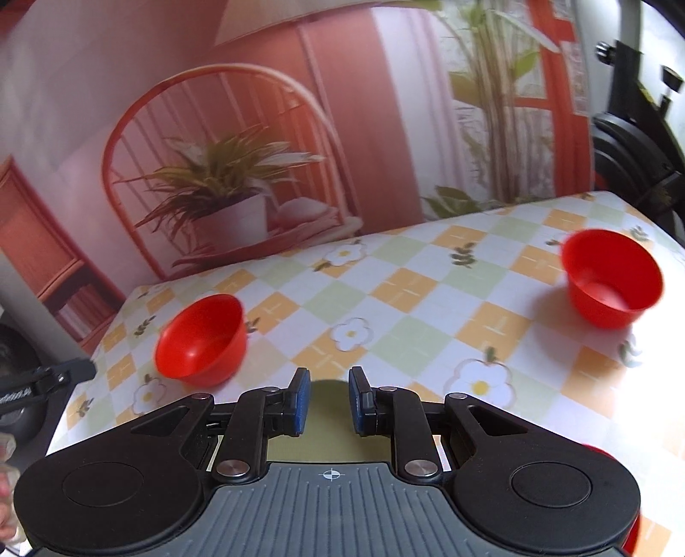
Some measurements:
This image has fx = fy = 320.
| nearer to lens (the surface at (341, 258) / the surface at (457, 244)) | surface at (457, 244) |
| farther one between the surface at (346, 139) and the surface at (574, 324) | surface at (346, 139) |
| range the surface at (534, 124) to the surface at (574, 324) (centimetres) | 40.0 |
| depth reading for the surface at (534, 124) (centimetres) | 41.2 |
